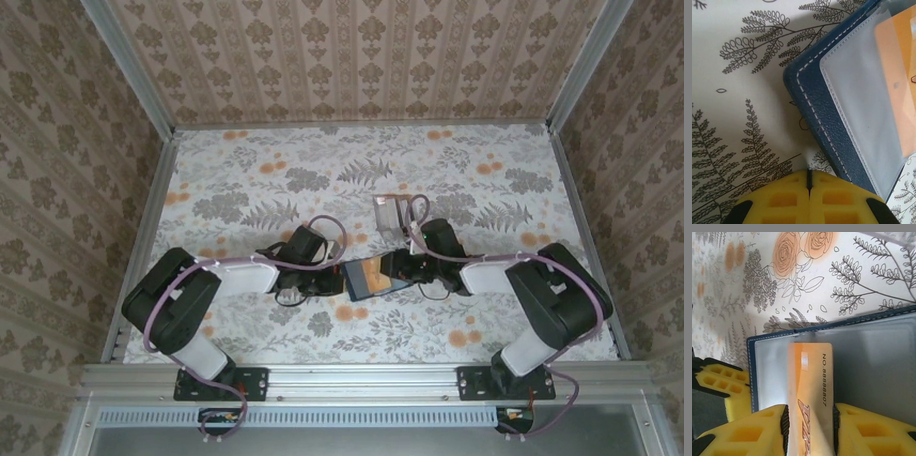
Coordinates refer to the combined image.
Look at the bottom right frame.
How far away does the card at 811,369 sit from the point where this was shot?
Answer:
It's about 10 centimetres away.
hand lined up w/ the card at 811,369 to within 3.5 centimetres? Return a boolean.
Answer:
True
